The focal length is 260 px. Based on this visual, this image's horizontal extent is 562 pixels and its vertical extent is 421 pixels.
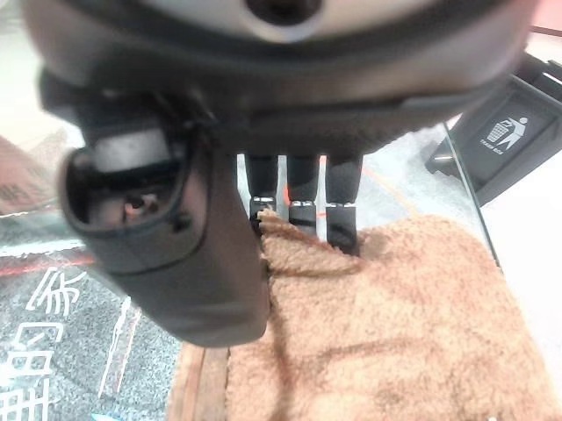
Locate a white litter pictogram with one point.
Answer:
(505, 132)

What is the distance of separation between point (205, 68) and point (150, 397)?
153 mm

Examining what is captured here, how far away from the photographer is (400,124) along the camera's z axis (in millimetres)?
59

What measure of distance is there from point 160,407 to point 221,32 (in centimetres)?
15.9

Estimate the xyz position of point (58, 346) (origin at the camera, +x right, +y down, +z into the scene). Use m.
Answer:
(-0.116, 0.066, 0.136)

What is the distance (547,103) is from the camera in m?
0.653

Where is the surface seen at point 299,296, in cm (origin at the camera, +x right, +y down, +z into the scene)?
(0.7, 3.2, 10.8)

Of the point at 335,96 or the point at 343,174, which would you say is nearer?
the point at 335,96

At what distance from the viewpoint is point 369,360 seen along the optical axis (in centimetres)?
10.5

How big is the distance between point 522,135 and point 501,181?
0.455 ft

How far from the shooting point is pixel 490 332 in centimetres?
10.8

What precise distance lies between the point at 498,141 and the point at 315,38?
975 mm

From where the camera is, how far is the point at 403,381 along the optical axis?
0.104 metres

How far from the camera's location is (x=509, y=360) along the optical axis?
104 mm

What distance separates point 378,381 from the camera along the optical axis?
0.103 metres

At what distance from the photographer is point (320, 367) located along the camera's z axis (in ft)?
0.339

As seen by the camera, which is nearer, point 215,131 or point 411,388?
point 215,131

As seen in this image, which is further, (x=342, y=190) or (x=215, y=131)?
(x=342, y=190)
